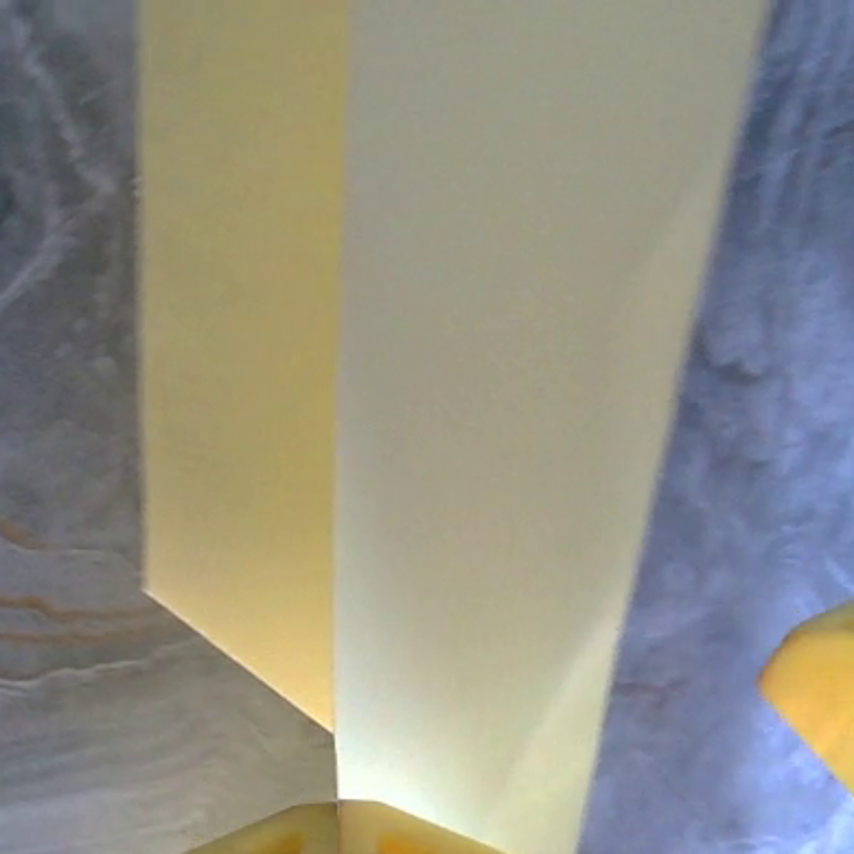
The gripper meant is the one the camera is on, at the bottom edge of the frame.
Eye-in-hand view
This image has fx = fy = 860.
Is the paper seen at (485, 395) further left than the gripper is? no
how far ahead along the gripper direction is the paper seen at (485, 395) approximately 5.0 cm
